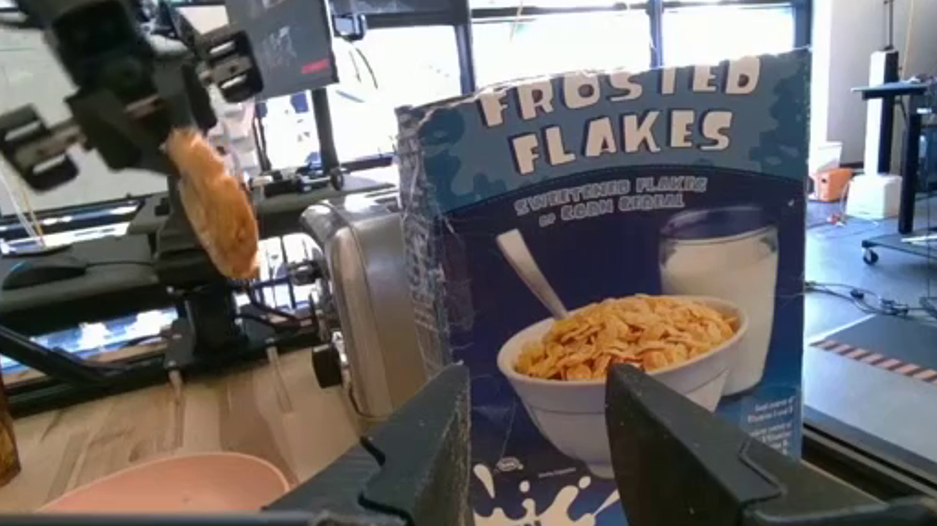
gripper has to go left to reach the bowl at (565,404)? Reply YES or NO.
NO.
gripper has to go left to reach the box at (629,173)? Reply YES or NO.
NO.
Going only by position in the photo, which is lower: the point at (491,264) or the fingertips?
The fingertips.
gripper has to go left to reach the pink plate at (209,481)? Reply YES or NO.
YES.
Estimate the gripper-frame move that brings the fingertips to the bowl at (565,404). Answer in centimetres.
Right 3 centimetres; down 10 centimetres; forward 16 centimetres.
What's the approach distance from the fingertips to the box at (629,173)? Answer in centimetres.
Approximately 18 centimetres.
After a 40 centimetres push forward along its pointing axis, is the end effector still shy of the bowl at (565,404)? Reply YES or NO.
NO.
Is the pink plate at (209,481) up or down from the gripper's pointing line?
Down.
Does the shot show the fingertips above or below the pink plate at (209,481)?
Above.
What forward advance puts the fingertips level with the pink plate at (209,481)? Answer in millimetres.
Approximately 256 millimetres.
